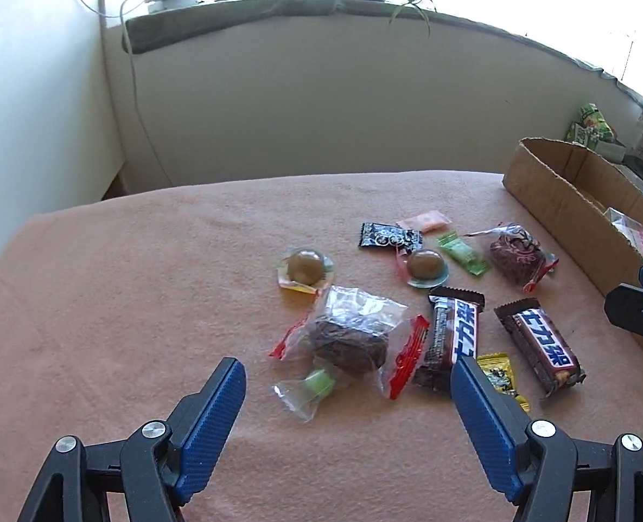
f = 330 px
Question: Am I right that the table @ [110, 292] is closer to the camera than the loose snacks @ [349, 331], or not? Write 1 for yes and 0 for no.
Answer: 0

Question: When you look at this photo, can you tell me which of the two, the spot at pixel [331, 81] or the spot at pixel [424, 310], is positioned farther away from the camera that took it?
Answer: the spot at pixel [331, 81]

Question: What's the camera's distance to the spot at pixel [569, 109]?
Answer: 0.683 m

